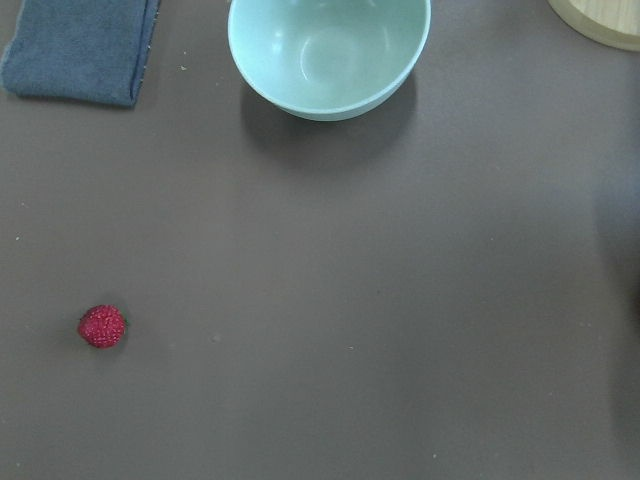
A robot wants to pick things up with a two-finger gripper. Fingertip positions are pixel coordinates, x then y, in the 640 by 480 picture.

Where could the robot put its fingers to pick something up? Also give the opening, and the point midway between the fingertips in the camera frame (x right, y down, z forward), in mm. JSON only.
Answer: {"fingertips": [[81, 310], [140, 338]], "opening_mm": 54, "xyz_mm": [-159, 65, 348]}

